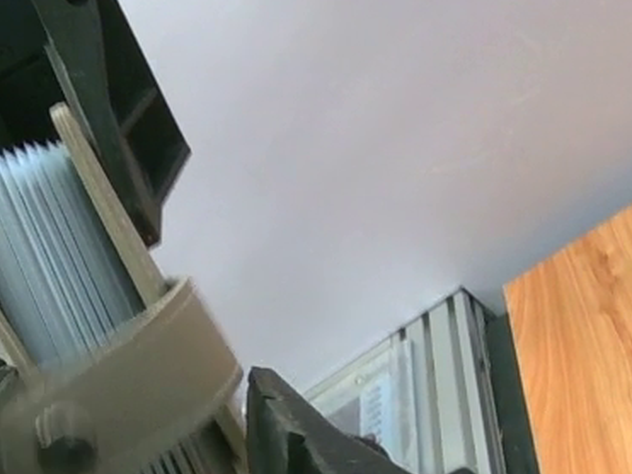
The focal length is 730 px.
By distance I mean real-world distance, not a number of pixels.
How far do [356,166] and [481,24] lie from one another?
149 mm

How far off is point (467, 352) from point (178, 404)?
564 millimetres

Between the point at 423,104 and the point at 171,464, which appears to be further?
the point at 423,104

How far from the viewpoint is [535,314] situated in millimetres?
638

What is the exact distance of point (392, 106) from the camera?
2.103 ft

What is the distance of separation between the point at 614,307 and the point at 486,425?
127 millimetres

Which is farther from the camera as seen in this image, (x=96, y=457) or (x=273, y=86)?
(x=273, y=86)

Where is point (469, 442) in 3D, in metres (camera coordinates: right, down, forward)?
(0.117, 0.161, 0.597)

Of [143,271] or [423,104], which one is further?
[423,104]

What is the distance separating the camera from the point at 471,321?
707 mm

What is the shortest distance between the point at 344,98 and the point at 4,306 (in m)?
0.524

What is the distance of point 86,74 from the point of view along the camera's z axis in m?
0.199

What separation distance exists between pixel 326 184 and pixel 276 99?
3.67 inches

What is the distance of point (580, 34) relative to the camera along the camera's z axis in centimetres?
60.2

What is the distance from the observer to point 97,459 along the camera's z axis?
128 millimetres

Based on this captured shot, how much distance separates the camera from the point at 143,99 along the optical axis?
0.233m

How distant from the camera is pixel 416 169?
67.2 centimetres

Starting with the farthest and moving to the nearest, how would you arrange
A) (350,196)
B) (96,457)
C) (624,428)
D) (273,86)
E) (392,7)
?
(350,196), (273,86), (392,7), (624,428), (96,457)

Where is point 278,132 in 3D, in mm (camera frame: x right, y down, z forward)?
(-35, -92, 658)

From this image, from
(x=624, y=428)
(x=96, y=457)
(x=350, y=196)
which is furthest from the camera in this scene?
(x=350, y=196)

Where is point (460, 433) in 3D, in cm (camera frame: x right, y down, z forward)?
(11.2, 15.8, 60.8)

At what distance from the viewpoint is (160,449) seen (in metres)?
0.134

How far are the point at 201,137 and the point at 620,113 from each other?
1.101 feet
